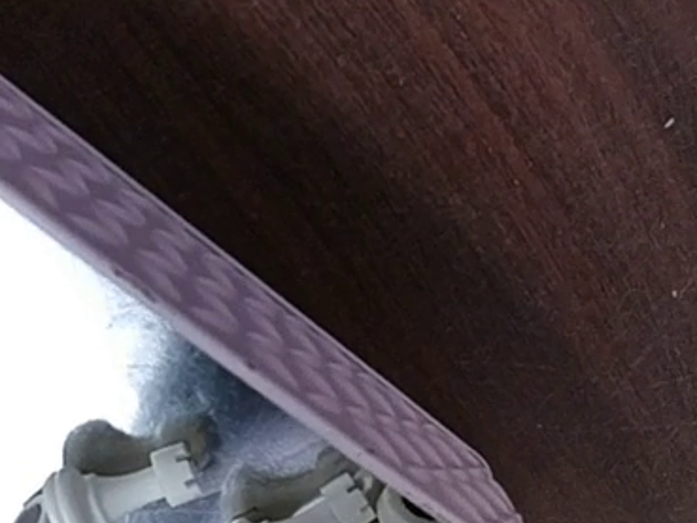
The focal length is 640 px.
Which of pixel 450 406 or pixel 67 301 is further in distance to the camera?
pixel 450 406

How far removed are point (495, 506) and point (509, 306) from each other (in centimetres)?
4.1

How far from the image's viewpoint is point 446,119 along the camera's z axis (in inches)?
4.55

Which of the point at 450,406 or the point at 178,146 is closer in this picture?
the point at 178,146

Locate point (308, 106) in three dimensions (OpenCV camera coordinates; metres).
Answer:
(-0.007, -0.027, 0.111)

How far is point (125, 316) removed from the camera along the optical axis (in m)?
0.110

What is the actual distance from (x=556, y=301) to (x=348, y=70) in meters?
0.062

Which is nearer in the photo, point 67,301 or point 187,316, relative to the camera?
point 187,316

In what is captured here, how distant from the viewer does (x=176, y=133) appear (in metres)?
0.108

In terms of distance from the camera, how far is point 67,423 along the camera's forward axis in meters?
0.112

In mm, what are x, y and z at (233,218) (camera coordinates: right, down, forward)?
(-20, -8, 113)

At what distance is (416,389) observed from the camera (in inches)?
4.97

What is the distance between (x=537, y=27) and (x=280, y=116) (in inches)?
2.07

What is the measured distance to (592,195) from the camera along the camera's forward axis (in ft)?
0.407

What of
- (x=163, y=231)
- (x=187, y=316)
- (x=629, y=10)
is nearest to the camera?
(x=187, y=316)

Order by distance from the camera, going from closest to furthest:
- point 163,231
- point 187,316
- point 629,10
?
point 187,316, point 163,231, point 629,10

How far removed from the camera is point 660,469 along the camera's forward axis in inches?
5.66

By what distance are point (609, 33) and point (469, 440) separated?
89 mm

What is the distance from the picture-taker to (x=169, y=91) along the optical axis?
4.17 inches

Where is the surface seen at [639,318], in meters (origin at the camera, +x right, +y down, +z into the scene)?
(0.065, 0.012, 0.132)

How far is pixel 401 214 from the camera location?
11.8cm

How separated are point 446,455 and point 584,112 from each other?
0.071 m

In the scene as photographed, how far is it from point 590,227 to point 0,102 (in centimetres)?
11.1
